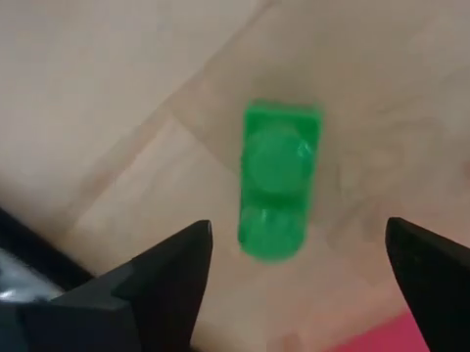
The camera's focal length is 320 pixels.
Teleop here, how wide is the green block so I can set the jaws?
=> 2.6 cm
I need the length of the green block.
=> 6.1 cm
